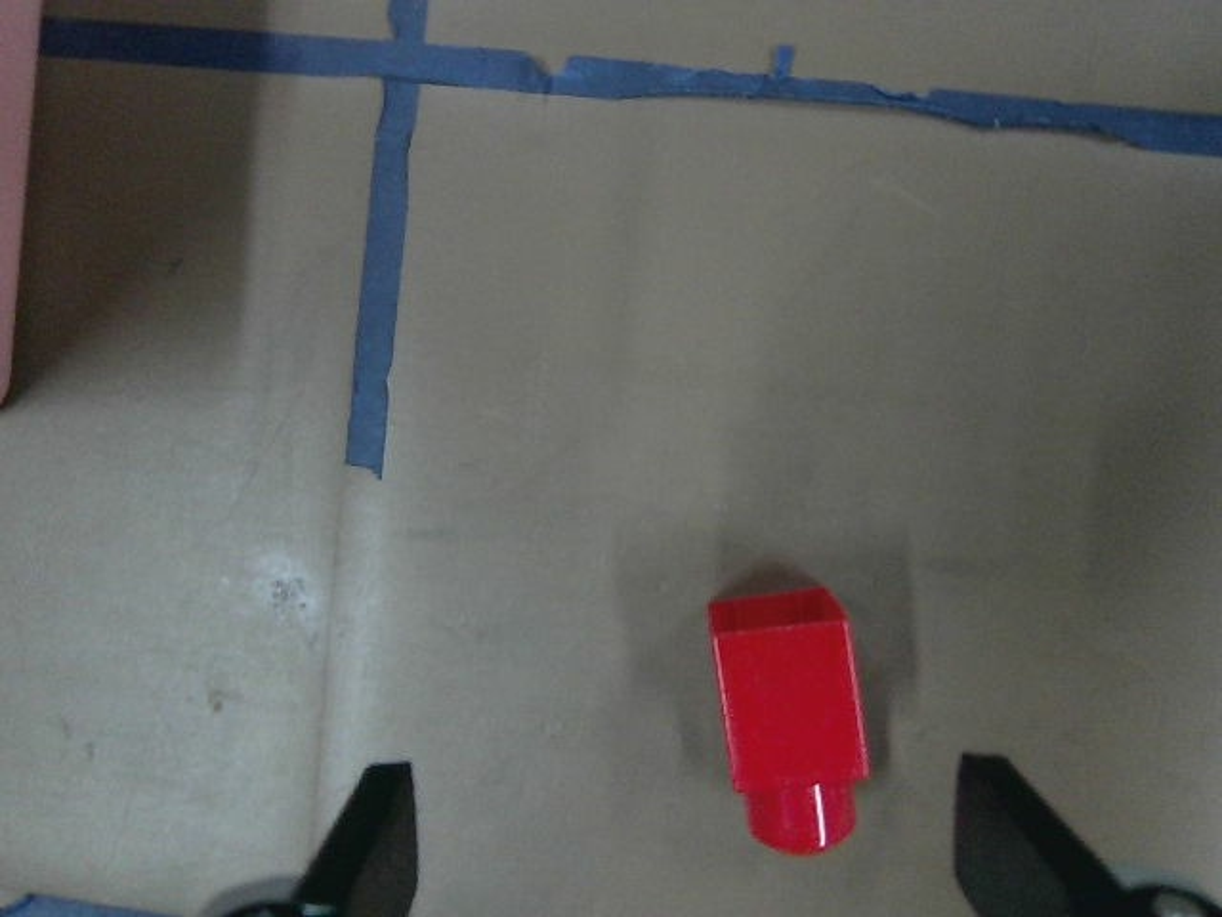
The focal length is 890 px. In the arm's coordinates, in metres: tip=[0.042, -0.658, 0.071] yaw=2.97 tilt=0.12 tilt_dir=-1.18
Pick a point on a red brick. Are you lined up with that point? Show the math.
Red brick: at (787, 717)
Going straight down, the gripper lands at: (679, 677)
Error right in the picture ≈ 0.025 m
Error up in the picture ≈ -0.001 m
Picture right, in the arm's axes = (cos(yaw), sin(yaw)) = (cos(2.97), sin(2.97)) = (-0.985, 0.171)
Picture up, in the arm's axes = (-sin(yaw), cos(yaw)) = (-0.171, -0.985)
Move = error right × picture right + error up × picture up = 0.025 × (-0.985, 0.171) + (-0.001) × (-0.171, -0.985) = (-0.024, 0.005) m
Goal = tip + move = (0.042, -0.658) + (-0.024, 0.005) = (0.018, -0.653) m
Length of the move = √((-0.024)² + 0.005²) = 0.025 m
Lined up (within 0.02 m)? 0.025 ≥ 0.02, so no
